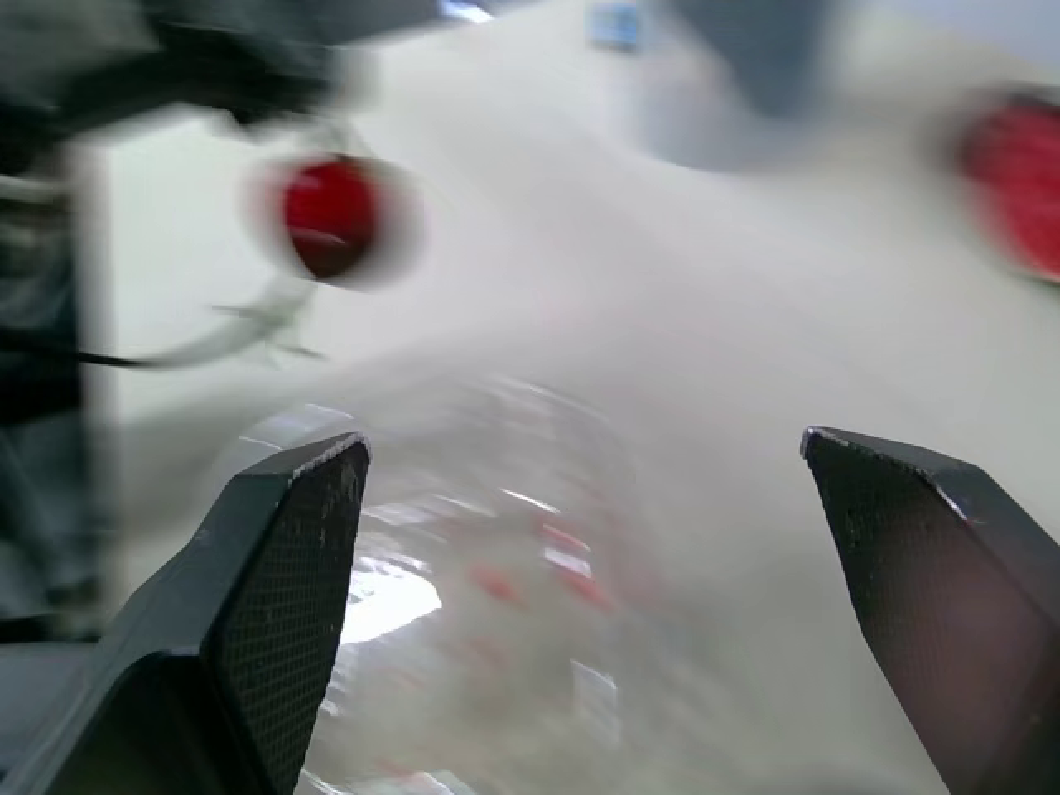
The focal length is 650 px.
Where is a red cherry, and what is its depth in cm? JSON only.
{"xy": [333, 194], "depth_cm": 15.1}
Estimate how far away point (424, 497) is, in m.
0.322
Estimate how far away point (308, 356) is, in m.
0.389
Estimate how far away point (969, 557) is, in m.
0.065
